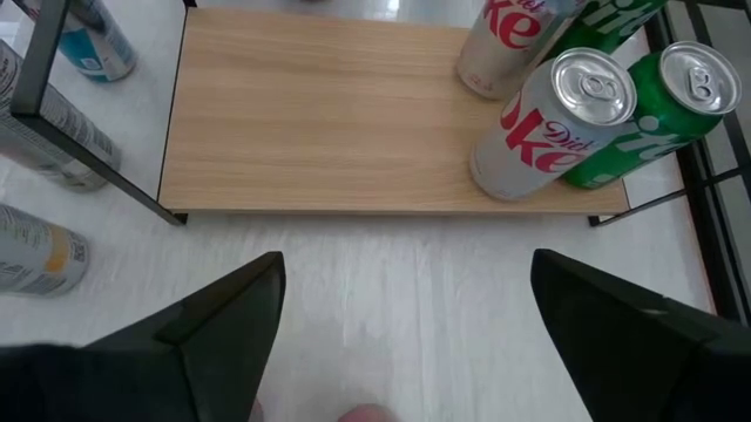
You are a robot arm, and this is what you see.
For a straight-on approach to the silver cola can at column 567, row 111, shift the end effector 10.2 cm to the right and 3.2 cm up.
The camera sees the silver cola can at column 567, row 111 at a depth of 21.7 cm.
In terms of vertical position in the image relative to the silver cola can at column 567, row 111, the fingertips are further down.
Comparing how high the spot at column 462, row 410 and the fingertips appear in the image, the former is lower.
